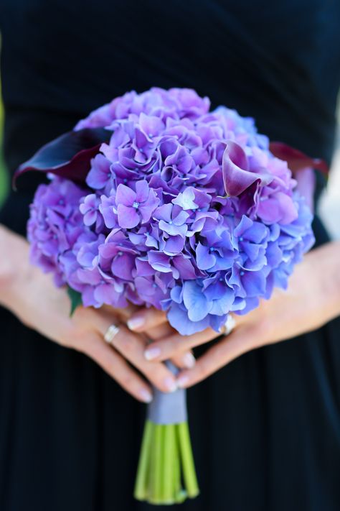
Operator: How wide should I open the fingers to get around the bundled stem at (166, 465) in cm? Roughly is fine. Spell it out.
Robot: Five centimetres
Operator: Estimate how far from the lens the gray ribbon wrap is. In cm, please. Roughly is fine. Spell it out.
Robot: Sixty-five centimetres
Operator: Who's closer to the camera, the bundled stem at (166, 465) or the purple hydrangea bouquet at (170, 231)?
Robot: The purple hydrangea bouquet
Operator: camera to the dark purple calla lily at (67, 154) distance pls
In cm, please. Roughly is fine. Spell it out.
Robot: Fifty-nine centimetres
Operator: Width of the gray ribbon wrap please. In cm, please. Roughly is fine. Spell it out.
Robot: Three centimetres
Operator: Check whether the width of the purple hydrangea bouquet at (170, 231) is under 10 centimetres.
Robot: No
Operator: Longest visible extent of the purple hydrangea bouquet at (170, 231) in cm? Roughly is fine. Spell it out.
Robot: Twenty-nine centimetres
